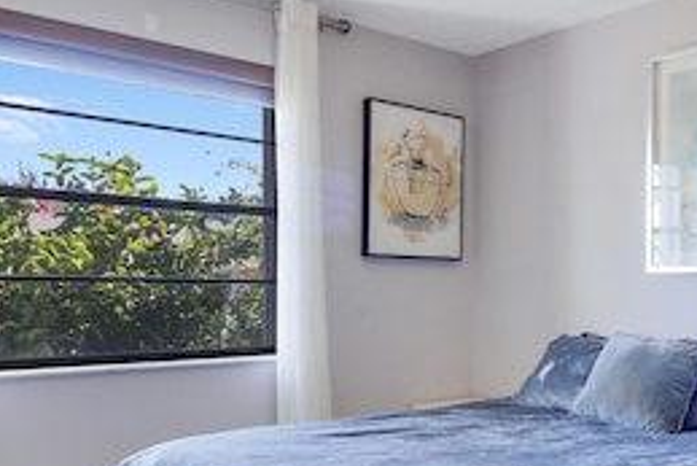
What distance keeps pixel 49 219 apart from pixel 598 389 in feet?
7.19

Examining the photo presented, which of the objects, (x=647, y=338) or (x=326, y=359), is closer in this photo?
(x=647, y=338)

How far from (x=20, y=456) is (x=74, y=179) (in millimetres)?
1062

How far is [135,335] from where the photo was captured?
353 centimetres

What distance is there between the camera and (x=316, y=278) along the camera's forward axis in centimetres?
371

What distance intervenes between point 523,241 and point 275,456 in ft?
7.34

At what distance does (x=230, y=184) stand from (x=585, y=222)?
1646 mm

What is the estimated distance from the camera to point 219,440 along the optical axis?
2.51 meters

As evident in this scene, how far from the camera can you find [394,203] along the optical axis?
163 inches

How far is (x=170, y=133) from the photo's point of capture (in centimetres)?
369

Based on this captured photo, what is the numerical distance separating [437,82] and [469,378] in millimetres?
1613

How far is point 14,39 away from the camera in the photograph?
10.9ft

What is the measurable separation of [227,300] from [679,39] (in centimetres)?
230

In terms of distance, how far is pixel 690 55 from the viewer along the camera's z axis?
332 centimetres

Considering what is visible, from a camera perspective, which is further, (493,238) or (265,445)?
(493,238)

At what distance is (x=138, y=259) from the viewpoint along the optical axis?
357 centimetres

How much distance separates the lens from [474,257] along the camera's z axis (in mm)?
4427

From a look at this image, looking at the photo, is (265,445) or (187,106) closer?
(265,445)

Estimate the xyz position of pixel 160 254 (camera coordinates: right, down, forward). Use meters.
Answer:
(-0.75, 0.10, 3.61)

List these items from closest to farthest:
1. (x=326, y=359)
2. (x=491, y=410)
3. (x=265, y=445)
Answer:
(x=265, y=445), (x=491, y=410), (x=326, y=359)

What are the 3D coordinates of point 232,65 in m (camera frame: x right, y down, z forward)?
(-0.46, -0.71, 3.76)

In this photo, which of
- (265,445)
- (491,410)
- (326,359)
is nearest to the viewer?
(265,445)

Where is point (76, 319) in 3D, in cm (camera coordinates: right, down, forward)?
(-103, 35, 343)
